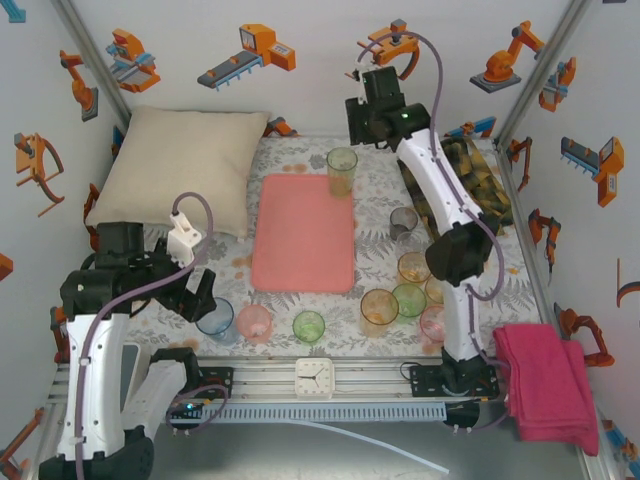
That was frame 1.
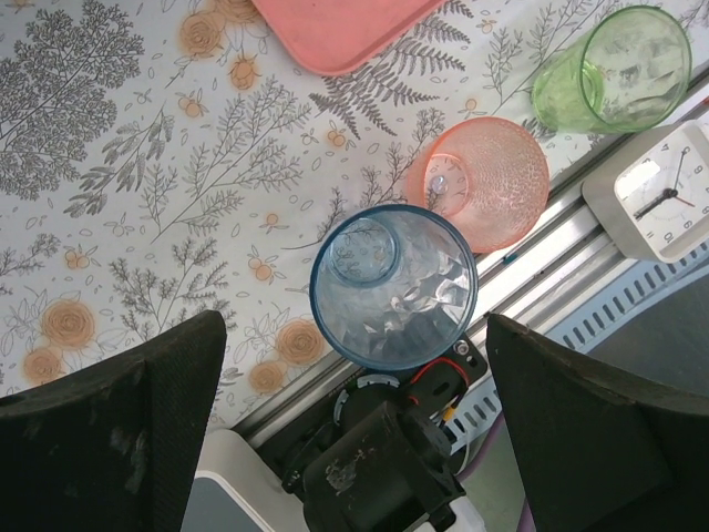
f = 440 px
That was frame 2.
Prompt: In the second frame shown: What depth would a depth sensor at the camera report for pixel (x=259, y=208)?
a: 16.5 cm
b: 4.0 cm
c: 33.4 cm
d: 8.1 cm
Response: c

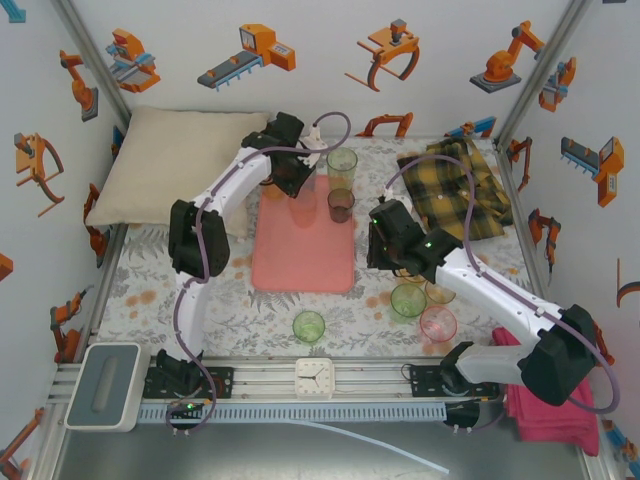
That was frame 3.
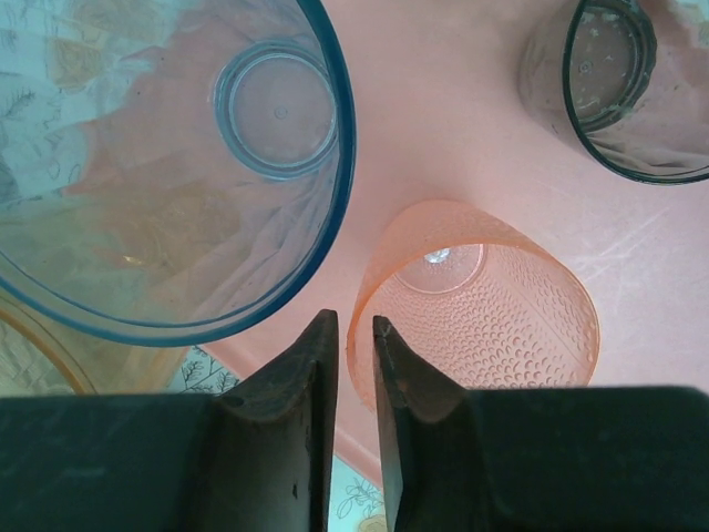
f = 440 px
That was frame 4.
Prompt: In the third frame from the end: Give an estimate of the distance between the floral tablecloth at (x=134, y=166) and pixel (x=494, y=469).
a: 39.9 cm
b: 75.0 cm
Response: a

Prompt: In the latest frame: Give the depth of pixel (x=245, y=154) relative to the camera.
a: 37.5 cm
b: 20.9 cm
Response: b

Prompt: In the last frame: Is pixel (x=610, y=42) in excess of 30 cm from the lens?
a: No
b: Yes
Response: a

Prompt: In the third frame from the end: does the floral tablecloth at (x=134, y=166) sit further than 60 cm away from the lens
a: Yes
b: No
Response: b

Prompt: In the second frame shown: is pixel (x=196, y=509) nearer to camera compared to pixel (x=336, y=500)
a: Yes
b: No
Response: b

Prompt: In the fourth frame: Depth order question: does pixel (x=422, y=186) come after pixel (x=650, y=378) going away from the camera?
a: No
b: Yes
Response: a

